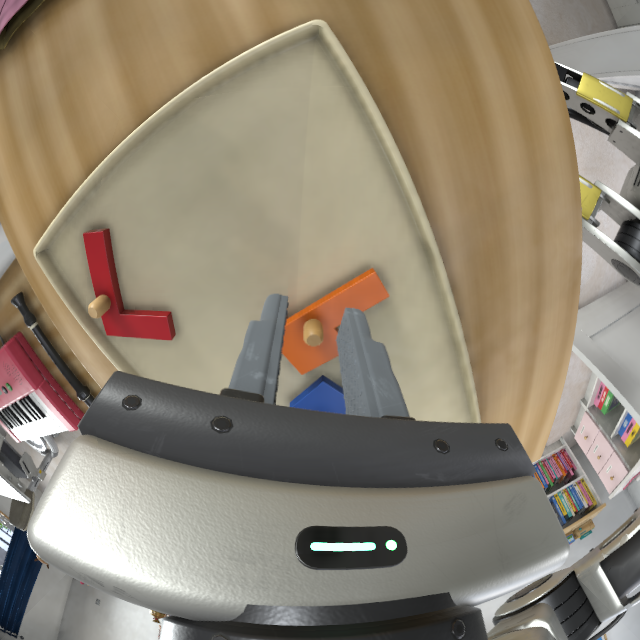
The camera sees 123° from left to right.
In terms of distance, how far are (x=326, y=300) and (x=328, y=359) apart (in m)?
0.048

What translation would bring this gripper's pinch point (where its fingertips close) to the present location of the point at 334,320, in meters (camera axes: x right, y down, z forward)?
(0.013, 0.001, 0.050)

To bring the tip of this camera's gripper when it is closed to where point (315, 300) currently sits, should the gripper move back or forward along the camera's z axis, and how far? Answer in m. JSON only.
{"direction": "forward", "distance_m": 0.052}

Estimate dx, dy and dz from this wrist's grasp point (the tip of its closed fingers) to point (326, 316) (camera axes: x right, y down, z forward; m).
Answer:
(0.008, -0.001, 0.048)

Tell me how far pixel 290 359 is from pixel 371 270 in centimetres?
8.7

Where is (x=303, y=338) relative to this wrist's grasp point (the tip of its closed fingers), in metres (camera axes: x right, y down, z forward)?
(-0.008, 0.014, 0.057)

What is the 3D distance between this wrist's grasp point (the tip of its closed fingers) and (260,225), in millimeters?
72

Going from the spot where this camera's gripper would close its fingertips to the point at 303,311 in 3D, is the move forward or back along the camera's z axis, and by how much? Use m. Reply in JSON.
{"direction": "forward", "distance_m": 0.051}

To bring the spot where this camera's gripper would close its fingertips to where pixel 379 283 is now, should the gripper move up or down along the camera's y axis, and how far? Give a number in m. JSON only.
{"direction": "up", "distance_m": 0.023}

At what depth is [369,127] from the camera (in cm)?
14.9

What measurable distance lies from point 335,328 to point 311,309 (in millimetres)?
23

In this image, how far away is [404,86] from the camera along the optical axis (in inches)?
5.43

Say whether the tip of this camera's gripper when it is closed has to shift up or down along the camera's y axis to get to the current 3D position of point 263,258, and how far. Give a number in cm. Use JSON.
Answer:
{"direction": "up", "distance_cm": 3.9}

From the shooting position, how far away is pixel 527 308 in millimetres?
218

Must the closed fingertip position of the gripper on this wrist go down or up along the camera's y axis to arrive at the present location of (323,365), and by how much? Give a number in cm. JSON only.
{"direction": "down", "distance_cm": 3.7}

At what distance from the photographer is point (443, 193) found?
17.3cm

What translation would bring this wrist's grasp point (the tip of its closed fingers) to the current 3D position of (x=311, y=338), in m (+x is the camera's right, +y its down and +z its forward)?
(-0.002, 0.013, 0.034)

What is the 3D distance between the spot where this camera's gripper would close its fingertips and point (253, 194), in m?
0.085

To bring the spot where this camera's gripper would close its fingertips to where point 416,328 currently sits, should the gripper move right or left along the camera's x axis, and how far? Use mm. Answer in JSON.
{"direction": "right", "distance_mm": 77}

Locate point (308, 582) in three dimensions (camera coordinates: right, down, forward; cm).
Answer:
(-0.2, 3.9, 3.2)
